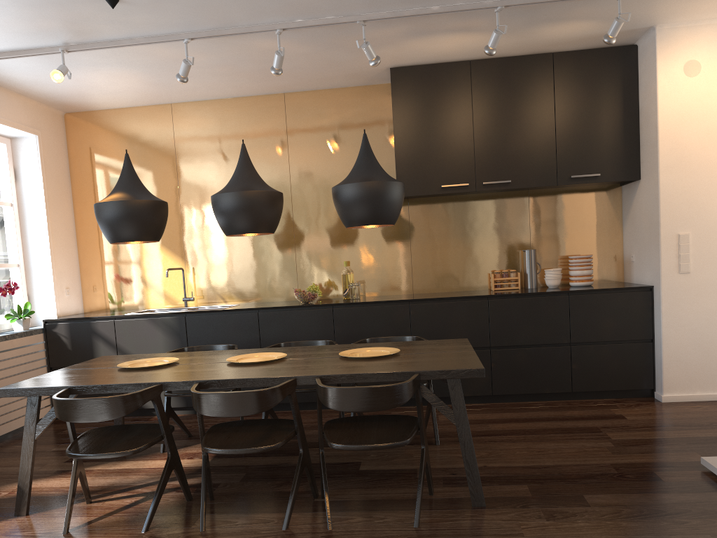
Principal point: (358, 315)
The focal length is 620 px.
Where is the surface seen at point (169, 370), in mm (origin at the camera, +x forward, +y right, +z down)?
(3476, -1063, 307)

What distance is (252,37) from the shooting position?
13.9ft

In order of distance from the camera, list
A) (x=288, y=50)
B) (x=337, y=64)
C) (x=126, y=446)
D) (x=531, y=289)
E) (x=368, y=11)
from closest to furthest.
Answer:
(x=126, y=446) → (x=368, y=11) → (x=288, y=50) → (x=337, y=64) → (x=531, y=289)

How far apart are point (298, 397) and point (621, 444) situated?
2526 millimetres

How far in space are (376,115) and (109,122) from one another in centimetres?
252

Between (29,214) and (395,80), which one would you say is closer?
(395,80)

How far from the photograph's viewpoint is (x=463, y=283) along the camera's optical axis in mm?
5653

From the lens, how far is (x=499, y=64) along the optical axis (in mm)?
4992

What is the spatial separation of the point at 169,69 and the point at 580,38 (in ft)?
10.4

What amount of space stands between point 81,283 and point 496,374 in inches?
158

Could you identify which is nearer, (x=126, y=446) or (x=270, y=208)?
(x=126, y=446)

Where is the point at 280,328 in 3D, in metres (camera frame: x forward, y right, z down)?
(5.14, -0.65, 0.11)

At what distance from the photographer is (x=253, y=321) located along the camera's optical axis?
16.9ft

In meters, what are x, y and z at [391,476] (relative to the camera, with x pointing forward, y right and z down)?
(3.51, 0.18, 0.91)

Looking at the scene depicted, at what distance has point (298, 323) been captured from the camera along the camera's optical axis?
5.12m

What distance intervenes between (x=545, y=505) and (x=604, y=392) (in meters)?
2.28

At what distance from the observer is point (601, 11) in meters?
4.16

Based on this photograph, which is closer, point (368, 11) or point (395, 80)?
point (368, 11)

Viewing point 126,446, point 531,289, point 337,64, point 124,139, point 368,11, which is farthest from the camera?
point 124,139

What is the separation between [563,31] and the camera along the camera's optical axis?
4.51m

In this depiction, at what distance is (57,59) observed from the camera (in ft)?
14.6

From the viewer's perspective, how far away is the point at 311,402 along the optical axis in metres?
5.21

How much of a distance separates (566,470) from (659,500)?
55cm
